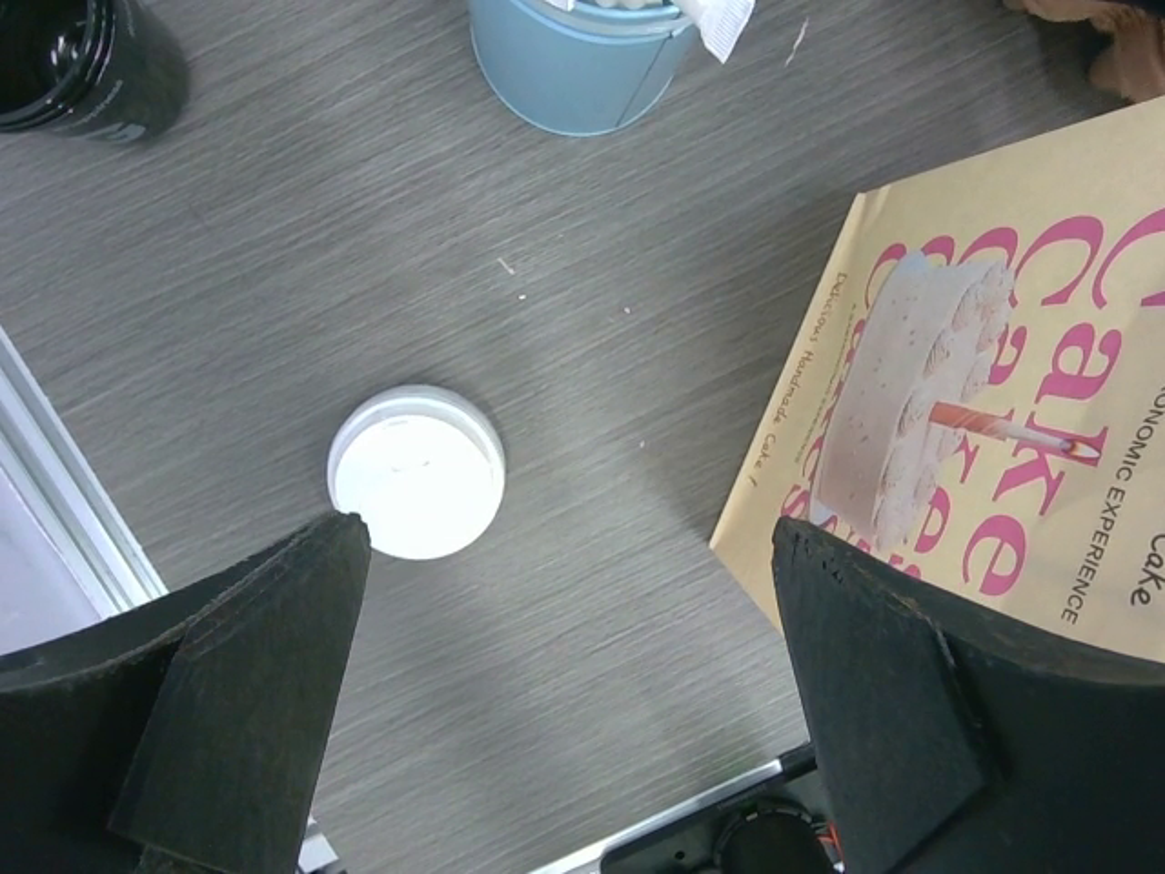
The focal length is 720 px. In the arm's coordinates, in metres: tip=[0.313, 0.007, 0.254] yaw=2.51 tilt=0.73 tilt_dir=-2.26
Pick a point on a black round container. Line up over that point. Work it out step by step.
Black round container: pixel (91, 68)
Spot straight below the gripper: (547, 406)
Error right in the picture: about -0.165 m
Error up in the picture: about 0.134 m
Picture right, in the arm's axes = (cos(yaw), sin(yaw)) = (cos(2.51), sin(2.51)) = (-0.807, 0.590)
Picture up, in the arm's axes = (-sin(yaw), cos(yaw)) = (-0.590, -0.807)
Move = error right * picture right + error up * picture up = -0.165 * (-0.807, 0.590) + 0.134 * (-0.590, -0.807) = (0.054, -0.205) m
New position = tip + move = (0.313, 0.007) + (0.054, -0.205) = (0.367, -0.198) m
Length of the move = sqrt(0.054^2 + (-0.205)^2) = 0.212 m
Lined up before the move (within 0.02 m)? 0.212 >= 0.02, so no
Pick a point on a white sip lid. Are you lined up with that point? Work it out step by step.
White sip lid: pixel (414, 459)
Spot straight below the gripper: (547, 406)
Error right in the picture: about -0.067 m
Error up in the picture: about -0.023 m
Picture right, in the arm's axes = (cos(yaw), sin(yaw)) = (cos(2.51), sin(2.51)) = (-0.807, 0.590)
Picture up, in the arm's axes = (-sin(yaw), cos(yaw)) = (-0.590, -0.807)
Move = error right * picture right + error up * picture up = -0.067 * (-0.807, 0.590) + (-0.023) * (-0.590, -0.807) = (0.068, -0.021) m
New position = tip + move = (0.313, 0.007) + (0.068, -0.021) = (0.381, -0.014) m
Length of the move = sqrt(0.068^2 + (-0.021)^2) = 0.071 m
Lined up (within 0.02 m)? 0.071 >= 0.02, so no
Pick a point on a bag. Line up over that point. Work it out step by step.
Bag: pixel (965, 423)
Spot straight below the gripper: (547, 406)
Error right in the picture: about 0.131 m
Error up in the picture: about 0.011 m, after correcting for the viewing angle (in raw pixels, the point is below the landing spot)
Picture right, in the arm's axes = (cos(yaw), sin(yaw)) = (cos(2.51), sin(2.51)) = (-0.807, 0.590)
Picture up, in the arm's axes = (-sin(yaw), cos(yaw)) = (-0.590, -0.807)
Move = error right * picture right + error up * picture up = 0.131 * (-0.807, 0.590) + 0.011 * (-0.590, -0.807) = (-0.112, 0.068) m
New position = tip + move = (0.313, 0.007) + (-0.112, 0.068) = (0.201, 0.075) m
Length of the move = sqrt((-0.112)^2 + 0.068^2) = 0.131 m
Lined up before the move (within 0.02 m)? 0.131 >= 0.02, so no
